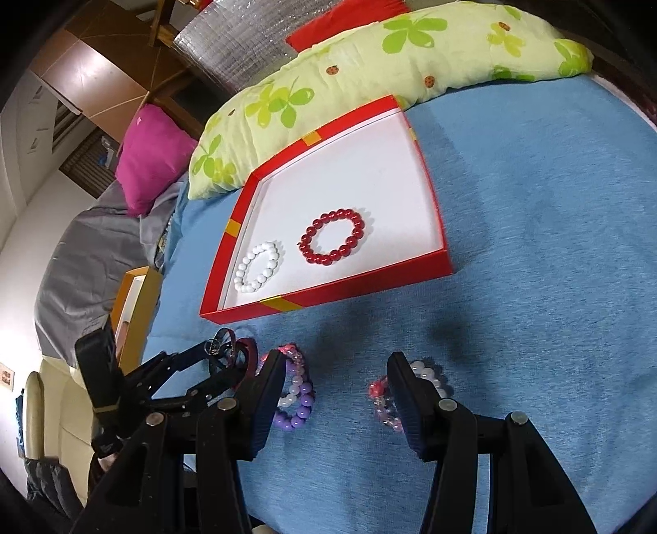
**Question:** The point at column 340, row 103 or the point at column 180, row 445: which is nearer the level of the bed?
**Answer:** It's the point at column 340, row 103.

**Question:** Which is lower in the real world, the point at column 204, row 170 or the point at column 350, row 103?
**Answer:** It's the point at column 350, row 103.

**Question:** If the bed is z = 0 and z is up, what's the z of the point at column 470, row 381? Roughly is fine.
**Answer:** Its height is 0cm.

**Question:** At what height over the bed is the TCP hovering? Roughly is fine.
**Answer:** The drop is 4cm.

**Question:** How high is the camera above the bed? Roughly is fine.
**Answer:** It's 15cm up.

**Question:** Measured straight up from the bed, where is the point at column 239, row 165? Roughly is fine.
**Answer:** It's 4cm up.

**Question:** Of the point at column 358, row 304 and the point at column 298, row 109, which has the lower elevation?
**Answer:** It's the point at column 358, row 304.

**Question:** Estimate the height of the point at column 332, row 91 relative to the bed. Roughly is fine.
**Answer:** Its height is 6cm.

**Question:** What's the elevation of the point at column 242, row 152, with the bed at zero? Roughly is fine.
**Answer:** It's 5cm up.

